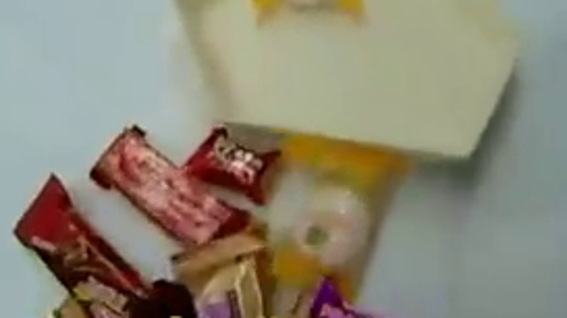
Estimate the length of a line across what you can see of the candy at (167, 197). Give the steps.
Real span ≈ 2.5 cm
Edge pixels: (152, 218), (186, 174)
Apparent span = √((186 - 152)² + (218 - 174)²) = 56 px
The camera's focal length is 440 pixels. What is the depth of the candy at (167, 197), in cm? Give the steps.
Distance from the camera = focal length × real span / apparent span = 440 × 2.5 / 56 = 19.6 cm
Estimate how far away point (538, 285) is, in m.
0.17
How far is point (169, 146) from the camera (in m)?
0.23
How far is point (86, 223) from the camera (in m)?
0.19
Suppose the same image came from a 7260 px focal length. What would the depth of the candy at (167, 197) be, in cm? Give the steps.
Distance from the camera = focal length × real span / apparent span = 7260 × 2.5 / 56 = 324.1 cm
